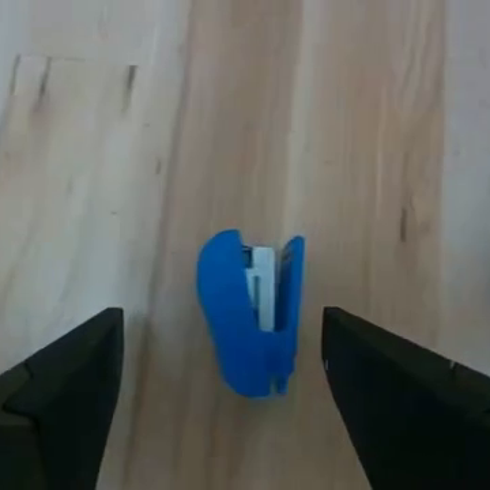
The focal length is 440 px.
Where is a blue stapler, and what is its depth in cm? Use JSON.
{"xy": [251, 304], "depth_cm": 9.9}
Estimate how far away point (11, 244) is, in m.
0.126
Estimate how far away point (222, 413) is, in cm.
11.4
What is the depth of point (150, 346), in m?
0.118
